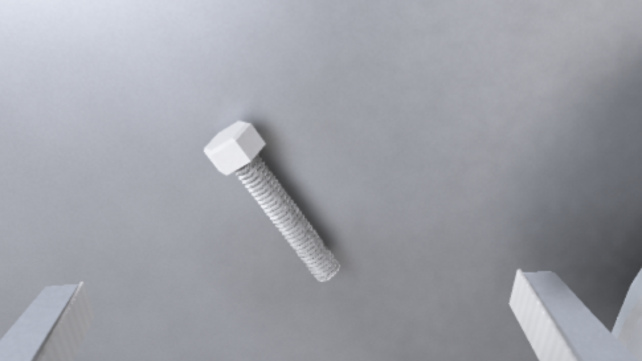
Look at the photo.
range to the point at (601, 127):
13 cm
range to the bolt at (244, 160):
12 cm
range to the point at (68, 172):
13 cm
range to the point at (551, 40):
12 cm
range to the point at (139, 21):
12 cm
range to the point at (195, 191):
14 cm
